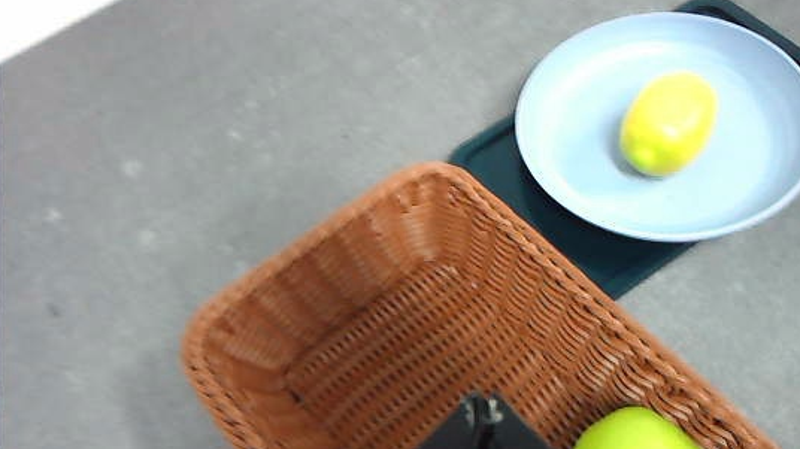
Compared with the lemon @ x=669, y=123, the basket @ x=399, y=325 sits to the left in the photo.
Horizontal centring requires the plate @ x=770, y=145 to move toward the left.
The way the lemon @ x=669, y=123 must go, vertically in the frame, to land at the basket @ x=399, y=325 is down.
